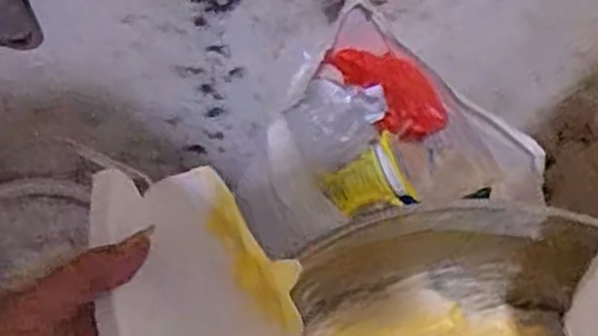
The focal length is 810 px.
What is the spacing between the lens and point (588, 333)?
440 millimetres

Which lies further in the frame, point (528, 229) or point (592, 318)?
point (528, 229)

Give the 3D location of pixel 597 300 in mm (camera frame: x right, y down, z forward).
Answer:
(149, 65, 429)

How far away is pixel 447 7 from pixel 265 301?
0.717 m

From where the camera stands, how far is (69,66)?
95.5cm

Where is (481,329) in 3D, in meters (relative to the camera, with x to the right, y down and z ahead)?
(0.158, 0.139, 0.738)

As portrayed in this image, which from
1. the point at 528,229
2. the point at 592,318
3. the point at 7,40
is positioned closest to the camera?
the point at 592,318

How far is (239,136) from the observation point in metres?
1.075

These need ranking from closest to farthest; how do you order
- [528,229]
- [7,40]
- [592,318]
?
1. [592,318]
2. [528,229]
3. [7,40]

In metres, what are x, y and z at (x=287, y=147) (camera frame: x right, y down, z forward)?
(-0.013, -0.021, 0.814)

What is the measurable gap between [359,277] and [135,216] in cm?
33.7

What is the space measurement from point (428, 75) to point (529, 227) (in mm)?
315

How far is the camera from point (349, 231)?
0.618 m

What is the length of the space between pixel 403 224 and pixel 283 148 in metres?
0.209

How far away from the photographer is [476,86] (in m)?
1.081

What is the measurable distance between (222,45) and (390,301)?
1.301 ft

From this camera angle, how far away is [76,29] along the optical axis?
90.5cm

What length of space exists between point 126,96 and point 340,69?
0.275 metres

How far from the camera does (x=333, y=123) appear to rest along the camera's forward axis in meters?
0.801

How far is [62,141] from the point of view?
3.456 feet

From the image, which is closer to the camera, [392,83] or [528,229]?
[528,229]

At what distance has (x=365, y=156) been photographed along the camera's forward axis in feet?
2.627

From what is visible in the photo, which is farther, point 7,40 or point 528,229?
point 7,40
